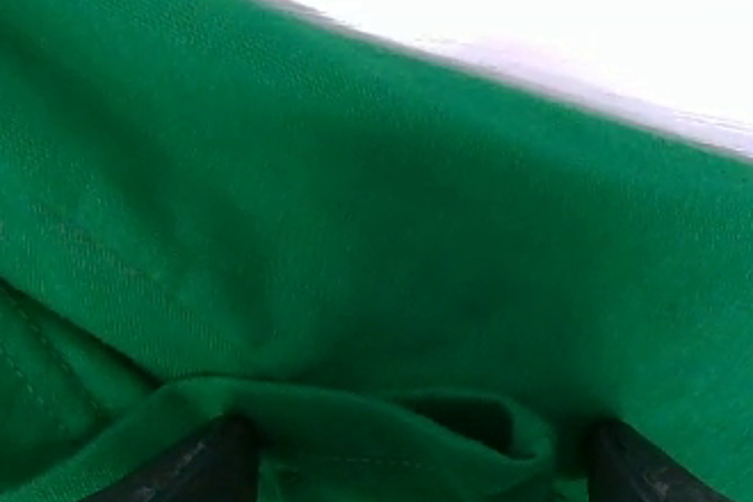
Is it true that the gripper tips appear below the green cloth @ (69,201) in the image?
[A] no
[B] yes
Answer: B
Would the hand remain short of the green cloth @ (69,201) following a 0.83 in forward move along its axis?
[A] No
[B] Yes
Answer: A
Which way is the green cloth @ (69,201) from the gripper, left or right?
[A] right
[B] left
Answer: B
